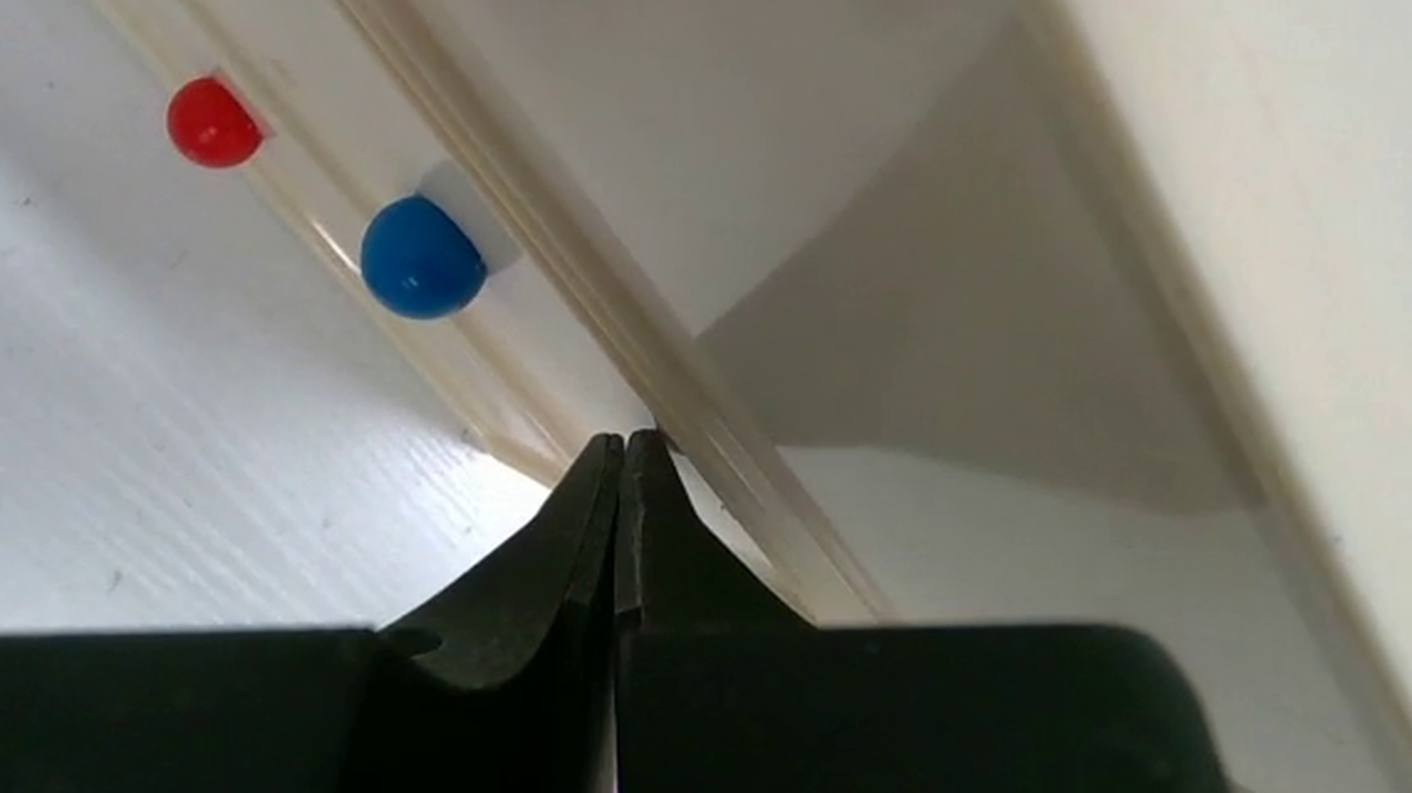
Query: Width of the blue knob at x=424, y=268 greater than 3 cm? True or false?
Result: false
